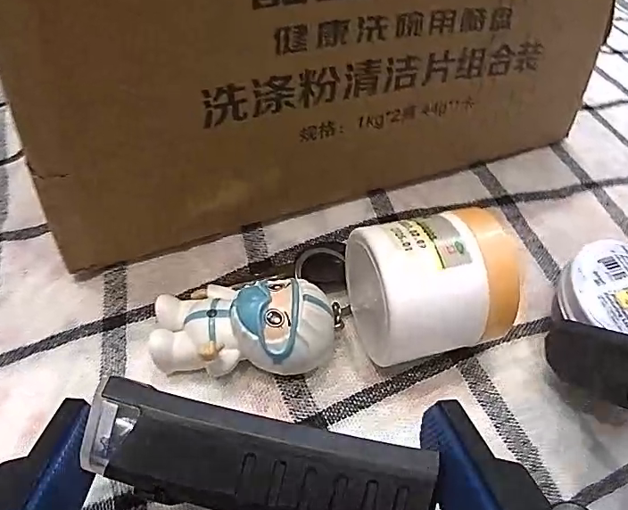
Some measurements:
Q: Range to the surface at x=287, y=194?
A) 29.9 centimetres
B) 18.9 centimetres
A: B
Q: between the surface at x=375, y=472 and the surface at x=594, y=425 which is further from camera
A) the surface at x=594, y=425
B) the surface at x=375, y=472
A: A
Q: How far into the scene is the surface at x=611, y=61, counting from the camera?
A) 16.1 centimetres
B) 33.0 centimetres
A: B
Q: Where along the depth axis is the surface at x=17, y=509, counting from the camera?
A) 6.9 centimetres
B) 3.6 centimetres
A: A
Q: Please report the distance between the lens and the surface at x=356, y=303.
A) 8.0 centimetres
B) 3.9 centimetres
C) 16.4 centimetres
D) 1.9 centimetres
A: C
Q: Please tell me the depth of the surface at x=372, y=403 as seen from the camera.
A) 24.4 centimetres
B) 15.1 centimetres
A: B
